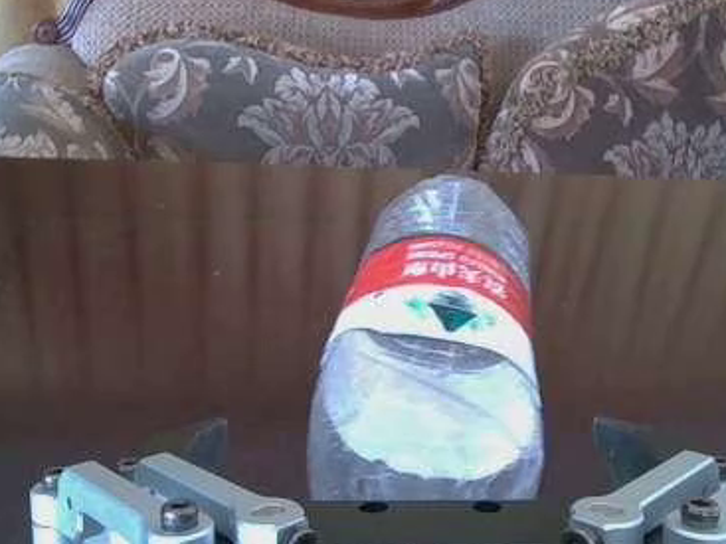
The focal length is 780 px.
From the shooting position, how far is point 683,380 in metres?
0.313

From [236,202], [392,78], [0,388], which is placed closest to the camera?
[0,388]

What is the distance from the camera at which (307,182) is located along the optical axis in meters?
0.460

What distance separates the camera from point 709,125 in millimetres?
1428

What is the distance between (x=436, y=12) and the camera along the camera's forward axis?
156.8cm

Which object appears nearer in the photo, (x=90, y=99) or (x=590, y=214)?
(x=590, y=214)

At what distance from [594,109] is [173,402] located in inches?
49.65

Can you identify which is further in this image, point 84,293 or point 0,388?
point 84,293

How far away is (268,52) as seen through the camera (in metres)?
1.368

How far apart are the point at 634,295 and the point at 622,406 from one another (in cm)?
8.7

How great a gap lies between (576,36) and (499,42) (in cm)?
16.2

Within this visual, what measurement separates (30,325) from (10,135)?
0.880m

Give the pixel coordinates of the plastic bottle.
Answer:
(428, 353)

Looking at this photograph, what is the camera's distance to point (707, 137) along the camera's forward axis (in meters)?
1.429

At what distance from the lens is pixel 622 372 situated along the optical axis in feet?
1.035

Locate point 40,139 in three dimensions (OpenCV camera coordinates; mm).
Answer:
(-466, -192, 1125)

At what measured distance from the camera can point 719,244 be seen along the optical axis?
423mm

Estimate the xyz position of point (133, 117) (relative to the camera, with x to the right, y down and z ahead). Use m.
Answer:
(-0.385, -0.259, 1.305)
